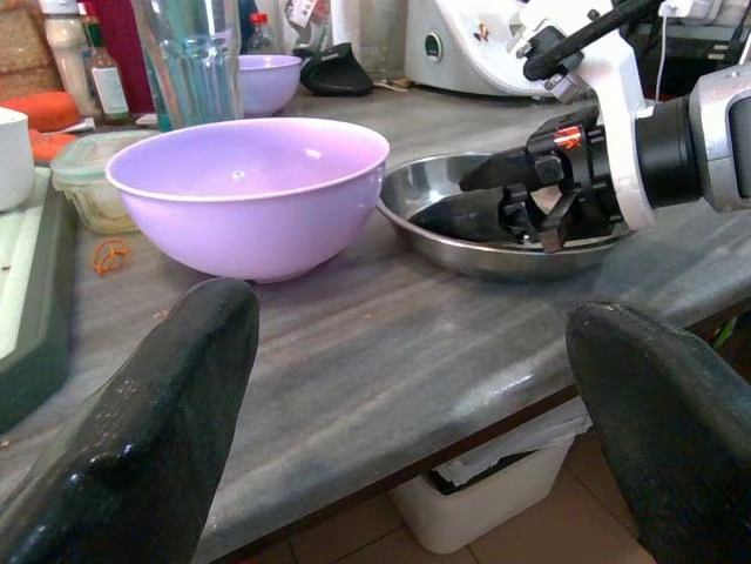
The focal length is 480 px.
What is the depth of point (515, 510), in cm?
84.1
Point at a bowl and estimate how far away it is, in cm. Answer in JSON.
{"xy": [256, 200], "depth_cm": 19.3}
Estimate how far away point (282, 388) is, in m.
0.192
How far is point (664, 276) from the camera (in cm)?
25.9
